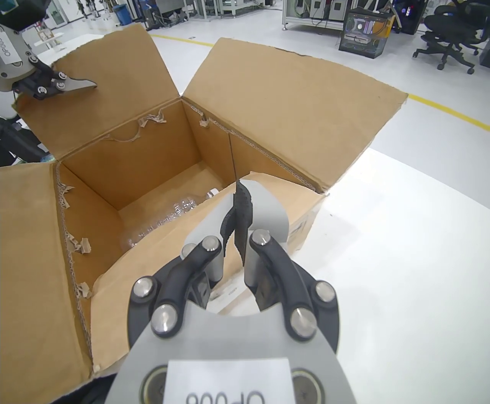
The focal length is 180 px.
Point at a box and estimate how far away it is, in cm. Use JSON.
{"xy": [366, 30], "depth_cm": 185.5}
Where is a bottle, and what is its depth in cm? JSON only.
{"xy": [186, 204], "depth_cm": 38.0}
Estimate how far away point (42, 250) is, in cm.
16.2
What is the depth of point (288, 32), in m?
2.690
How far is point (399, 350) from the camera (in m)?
0.211
